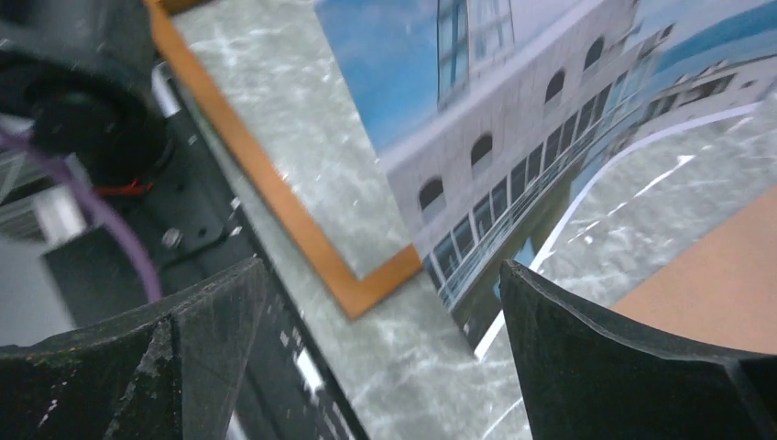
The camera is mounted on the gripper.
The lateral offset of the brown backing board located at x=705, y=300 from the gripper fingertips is twenty-nine centimetres to the right.
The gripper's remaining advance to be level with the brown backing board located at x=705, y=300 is ten centimetres.
